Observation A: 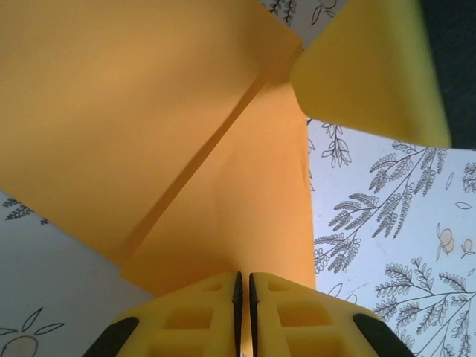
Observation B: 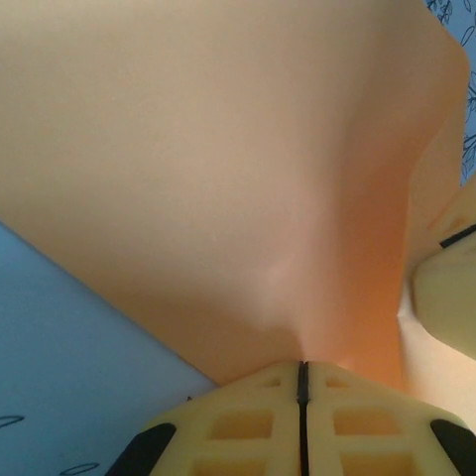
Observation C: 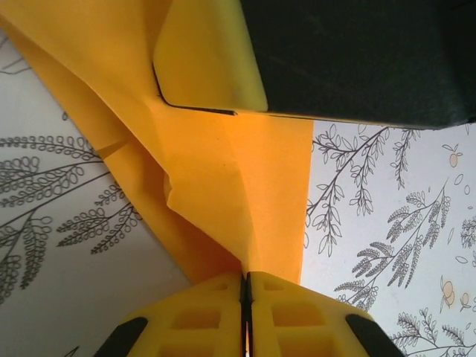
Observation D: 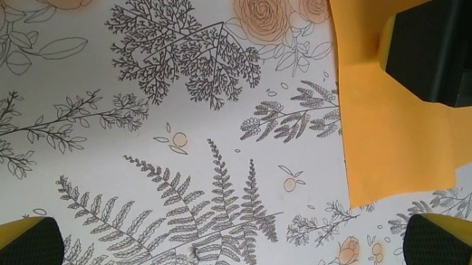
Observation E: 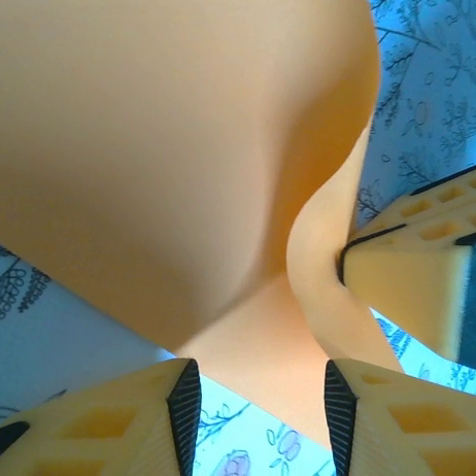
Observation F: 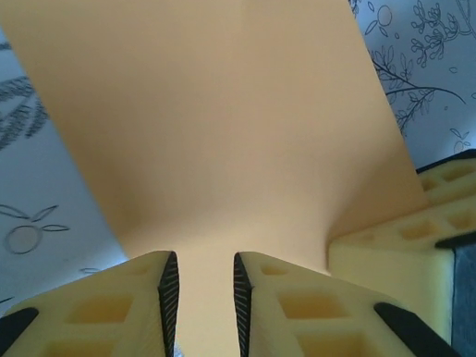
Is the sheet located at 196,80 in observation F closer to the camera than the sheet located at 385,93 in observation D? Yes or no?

yes

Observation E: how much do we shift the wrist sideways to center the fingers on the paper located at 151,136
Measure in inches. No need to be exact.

left: 1 inch

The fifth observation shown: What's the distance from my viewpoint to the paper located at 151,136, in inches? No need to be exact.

3 inches

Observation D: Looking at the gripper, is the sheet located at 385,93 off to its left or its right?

right

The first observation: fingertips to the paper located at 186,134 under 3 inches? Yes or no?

yes

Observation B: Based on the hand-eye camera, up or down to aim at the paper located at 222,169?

up

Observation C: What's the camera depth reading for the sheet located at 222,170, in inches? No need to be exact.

4 inches

